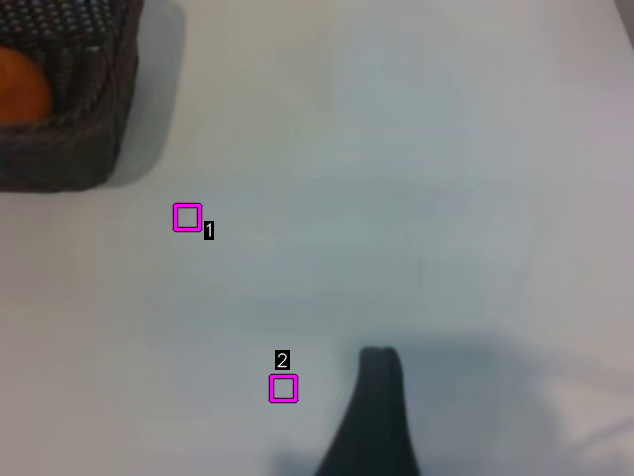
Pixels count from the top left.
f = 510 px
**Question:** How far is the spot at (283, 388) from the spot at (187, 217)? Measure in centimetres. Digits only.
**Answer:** 14.8

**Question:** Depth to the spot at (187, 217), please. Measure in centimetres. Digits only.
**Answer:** 37.0

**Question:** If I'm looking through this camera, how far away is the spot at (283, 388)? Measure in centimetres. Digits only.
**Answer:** 29.0

